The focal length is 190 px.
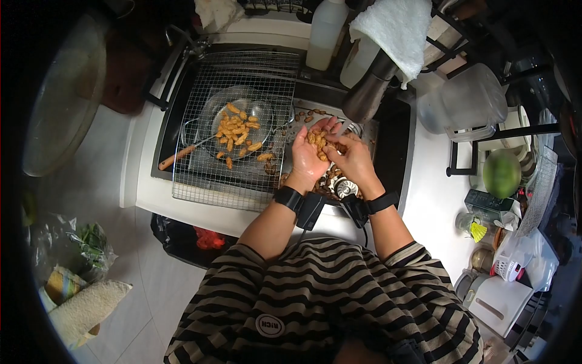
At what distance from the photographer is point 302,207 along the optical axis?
1.122ft

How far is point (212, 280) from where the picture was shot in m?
0.219

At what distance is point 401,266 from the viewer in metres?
0.283

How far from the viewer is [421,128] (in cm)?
46.8

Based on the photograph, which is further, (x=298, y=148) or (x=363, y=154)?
(x=298, y=148)

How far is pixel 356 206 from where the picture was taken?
353mm

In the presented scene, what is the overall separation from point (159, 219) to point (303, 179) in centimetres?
54.9

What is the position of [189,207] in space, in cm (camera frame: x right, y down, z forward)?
(-29.8, 3.7, 41.6)

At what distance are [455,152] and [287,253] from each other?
23.96 inches

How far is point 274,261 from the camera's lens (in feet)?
1.008

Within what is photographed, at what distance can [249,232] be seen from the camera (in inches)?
12.65

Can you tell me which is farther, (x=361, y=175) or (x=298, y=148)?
(x=298, y=148)

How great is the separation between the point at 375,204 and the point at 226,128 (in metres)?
0.368

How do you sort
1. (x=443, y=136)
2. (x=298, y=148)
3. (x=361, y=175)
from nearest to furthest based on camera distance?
(x=361, y=175) < (x=298, y=148) < (x=443, y=136)

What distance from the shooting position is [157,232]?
52.3 cm

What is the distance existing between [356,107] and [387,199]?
0.177m

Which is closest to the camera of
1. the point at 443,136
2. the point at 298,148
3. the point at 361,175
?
the point at 361,175

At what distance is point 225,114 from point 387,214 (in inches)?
17.19

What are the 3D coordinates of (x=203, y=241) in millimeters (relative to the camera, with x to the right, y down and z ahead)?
(-357, 172, 576)

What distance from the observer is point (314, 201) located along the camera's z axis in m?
0.333

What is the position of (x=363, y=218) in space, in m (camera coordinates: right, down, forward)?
(0.118, 0.051, 0.360)

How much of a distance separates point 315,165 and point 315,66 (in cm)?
28.2
